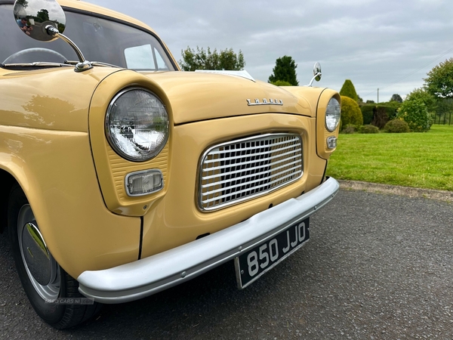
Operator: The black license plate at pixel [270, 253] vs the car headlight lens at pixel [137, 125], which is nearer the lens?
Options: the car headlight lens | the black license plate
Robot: the car headlight lens
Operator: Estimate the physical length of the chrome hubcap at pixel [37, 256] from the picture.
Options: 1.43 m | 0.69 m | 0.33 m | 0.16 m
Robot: 0.33 m
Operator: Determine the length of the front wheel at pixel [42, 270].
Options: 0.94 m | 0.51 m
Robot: 0.51 m
